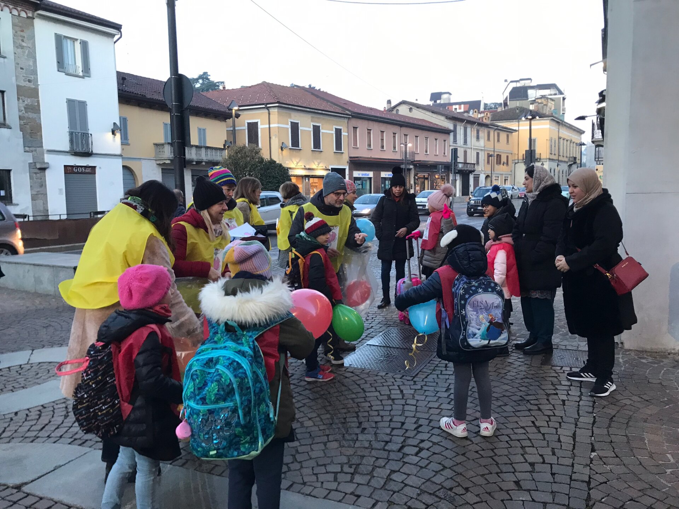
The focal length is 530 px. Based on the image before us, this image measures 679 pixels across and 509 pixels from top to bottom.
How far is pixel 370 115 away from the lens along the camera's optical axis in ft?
141

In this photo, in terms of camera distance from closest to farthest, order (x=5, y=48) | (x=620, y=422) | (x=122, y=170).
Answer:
(x=620, y=422), (x=5, y=48), (x=122, y=170)

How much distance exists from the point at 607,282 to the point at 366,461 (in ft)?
8.03

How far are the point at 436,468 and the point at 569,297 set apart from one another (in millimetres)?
2047

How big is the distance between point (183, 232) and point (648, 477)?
3.45 meters

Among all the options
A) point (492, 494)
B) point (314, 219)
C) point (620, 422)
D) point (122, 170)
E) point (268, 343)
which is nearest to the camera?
point (268, 343)

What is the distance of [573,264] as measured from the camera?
4.30 m

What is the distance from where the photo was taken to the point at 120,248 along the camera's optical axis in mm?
3023

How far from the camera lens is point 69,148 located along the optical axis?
1064 inches

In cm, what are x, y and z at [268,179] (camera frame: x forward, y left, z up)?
(3002, 404, 426)

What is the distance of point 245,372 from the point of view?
2.27m

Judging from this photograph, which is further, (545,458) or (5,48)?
(5,48)

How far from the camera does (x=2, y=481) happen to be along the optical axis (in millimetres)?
3357

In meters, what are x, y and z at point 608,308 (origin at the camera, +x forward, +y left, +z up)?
(4.27, -2.17, -0.43)

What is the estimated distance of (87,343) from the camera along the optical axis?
3104 millimetres

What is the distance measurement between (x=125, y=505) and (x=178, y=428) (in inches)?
45.0

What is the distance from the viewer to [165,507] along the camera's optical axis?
3.04m

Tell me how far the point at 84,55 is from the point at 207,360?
99.3ft

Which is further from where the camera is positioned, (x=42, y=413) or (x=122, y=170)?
(x=122, y=170)

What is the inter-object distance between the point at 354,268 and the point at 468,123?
5794 cm

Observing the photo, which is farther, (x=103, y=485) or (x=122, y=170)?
(x=122, y=170)

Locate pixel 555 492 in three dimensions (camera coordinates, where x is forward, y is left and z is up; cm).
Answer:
(303, -123, -136)

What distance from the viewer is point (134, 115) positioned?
31.0 metres
